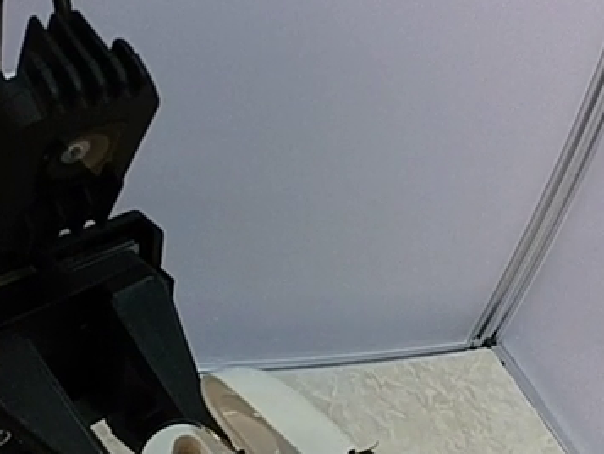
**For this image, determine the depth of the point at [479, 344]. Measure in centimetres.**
85.6 cm

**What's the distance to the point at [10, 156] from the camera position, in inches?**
4.0 in

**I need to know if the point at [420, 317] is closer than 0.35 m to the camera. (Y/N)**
N

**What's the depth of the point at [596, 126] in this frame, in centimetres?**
67.4 cm

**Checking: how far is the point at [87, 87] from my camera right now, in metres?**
0.103 m

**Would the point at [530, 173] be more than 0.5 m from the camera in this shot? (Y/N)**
Y

